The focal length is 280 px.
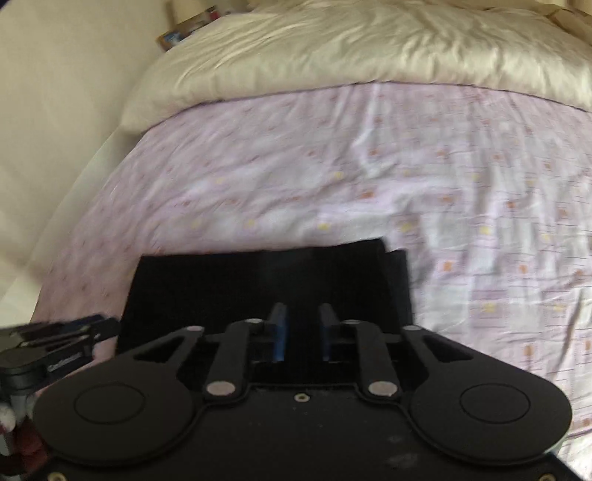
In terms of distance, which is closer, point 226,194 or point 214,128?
point 226,194

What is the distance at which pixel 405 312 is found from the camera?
0.212 metres

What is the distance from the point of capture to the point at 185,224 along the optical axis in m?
0.345

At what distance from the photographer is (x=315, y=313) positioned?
231mm

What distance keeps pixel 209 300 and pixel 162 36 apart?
5.911 ft

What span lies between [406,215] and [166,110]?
579 mm

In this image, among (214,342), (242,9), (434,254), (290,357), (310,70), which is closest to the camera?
(214,342)

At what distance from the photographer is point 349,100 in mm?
418

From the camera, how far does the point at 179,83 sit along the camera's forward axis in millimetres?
483

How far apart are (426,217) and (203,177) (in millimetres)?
316

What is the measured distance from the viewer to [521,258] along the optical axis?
0.211m

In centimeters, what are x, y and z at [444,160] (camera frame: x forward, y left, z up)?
(29.9, -17.3, 10.1)

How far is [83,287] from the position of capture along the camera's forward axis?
340mm

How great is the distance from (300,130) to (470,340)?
359mm

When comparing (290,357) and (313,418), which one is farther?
(290,357)

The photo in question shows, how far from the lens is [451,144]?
0.312 m

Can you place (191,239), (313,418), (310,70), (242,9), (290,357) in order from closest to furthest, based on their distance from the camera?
(313,418)
(290,357)
(191,239)
(310,70)
(242,9)

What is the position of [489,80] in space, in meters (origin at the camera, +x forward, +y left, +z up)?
(0.334, -0.321, 0.281)

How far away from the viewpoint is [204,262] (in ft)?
0.940

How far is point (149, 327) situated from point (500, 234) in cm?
38.1

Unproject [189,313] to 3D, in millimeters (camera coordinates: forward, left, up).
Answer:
(254, 114, -71)

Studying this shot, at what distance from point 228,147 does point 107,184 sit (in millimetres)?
343

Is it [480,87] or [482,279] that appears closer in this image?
[482,279]
